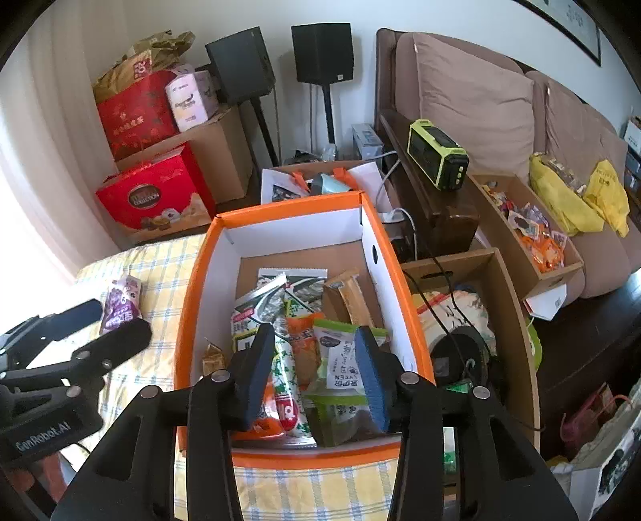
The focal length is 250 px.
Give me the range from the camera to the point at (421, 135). Approximately 0.399 m.
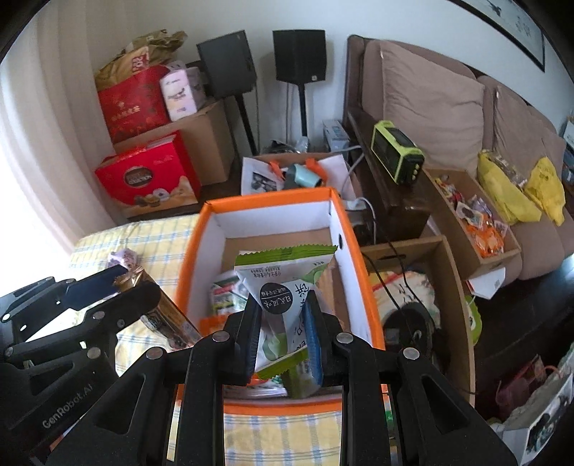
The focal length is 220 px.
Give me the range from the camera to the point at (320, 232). Approximately 0.326 m.
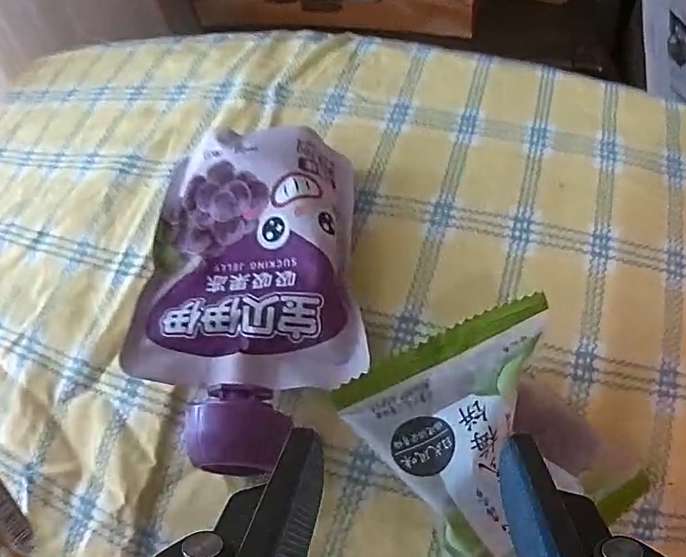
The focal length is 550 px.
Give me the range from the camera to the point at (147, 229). Approximately 0.216 m.
